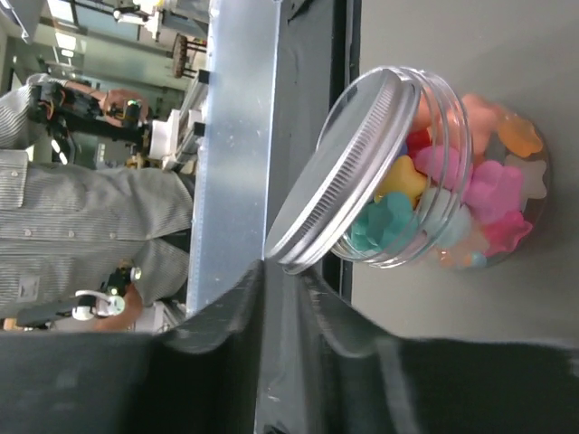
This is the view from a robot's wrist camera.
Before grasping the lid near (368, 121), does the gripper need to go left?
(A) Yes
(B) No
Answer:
B
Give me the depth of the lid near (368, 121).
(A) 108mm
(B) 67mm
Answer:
A
